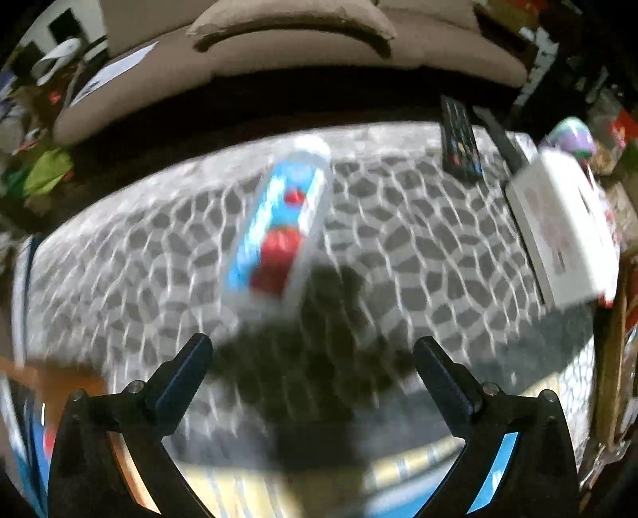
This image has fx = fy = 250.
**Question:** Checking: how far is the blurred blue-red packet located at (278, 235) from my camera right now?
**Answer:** 17.9 cm

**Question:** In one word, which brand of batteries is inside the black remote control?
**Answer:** Unknown

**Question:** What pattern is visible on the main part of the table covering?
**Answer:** Grey pebble-like shapes separated by pale lines

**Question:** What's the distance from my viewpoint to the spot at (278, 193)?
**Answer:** 19.2 cm

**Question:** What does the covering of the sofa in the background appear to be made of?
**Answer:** Brown fabric

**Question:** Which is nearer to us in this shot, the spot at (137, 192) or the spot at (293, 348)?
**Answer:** The spot at (293, 348)

